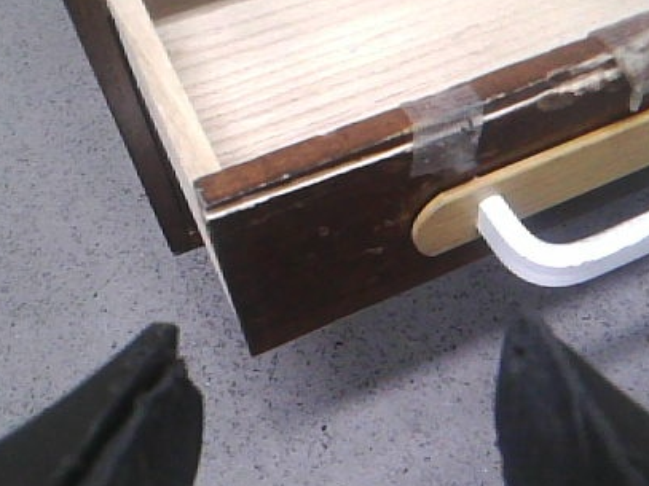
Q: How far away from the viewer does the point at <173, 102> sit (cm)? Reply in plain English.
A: The distance between the lens and the point at <173, 102> is 22.9 cm.
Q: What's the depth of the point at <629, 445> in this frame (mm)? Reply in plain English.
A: From the viewpoint of this photo, the point at <629, 445> is 82 mm away.
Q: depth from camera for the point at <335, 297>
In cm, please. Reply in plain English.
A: The depth of the point at <335, 297> is 23.5 cm.
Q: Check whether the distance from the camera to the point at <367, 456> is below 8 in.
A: No.
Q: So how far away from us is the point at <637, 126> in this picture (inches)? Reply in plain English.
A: In camera coordinates, the point at <637, 126> has a depth of 8.7 in.
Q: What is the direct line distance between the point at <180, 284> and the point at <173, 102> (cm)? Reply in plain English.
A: A string stretched from the point at <180, 284> to the point at <173, 102> would measure 18.3 cm.
